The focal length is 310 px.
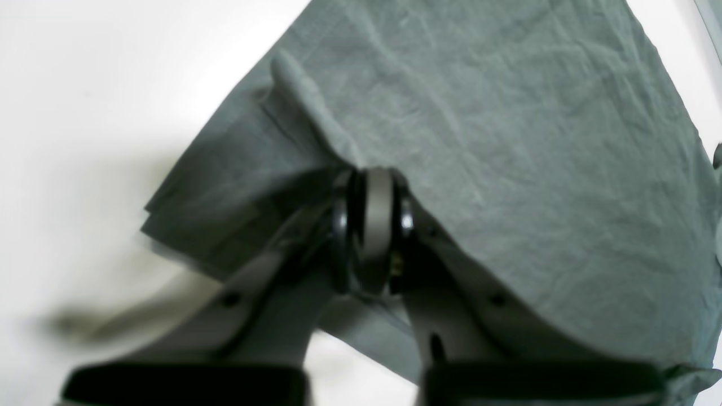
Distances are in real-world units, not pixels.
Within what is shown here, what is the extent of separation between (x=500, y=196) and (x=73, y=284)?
0.791 feet

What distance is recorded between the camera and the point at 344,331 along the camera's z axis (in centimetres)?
17.6

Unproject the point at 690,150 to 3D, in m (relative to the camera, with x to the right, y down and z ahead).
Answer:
(0.333, -0.058, 0.309)

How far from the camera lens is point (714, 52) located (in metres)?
0.318

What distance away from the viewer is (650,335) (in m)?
0.313

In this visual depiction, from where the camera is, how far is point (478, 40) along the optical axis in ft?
0.657

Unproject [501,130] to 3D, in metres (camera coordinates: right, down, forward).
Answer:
(0.093, -0.053, 0.213)

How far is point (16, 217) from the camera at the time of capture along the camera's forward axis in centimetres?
12.1

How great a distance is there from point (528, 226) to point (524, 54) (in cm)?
12.4

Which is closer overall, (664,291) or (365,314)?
(365,314)

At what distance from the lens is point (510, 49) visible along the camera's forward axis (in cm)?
21.0

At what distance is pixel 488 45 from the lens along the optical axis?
0.668 feet

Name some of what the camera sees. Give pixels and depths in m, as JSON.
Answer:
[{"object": "T-shirt", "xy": [507, 141], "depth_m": 0.217}]

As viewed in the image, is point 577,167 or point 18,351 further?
point 577,167

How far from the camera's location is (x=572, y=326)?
0.265 metres

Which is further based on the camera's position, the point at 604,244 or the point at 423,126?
the point at 604,244

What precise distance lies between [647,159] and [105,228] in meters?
0.406

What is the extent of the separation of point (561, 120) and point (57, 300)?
0.318 m
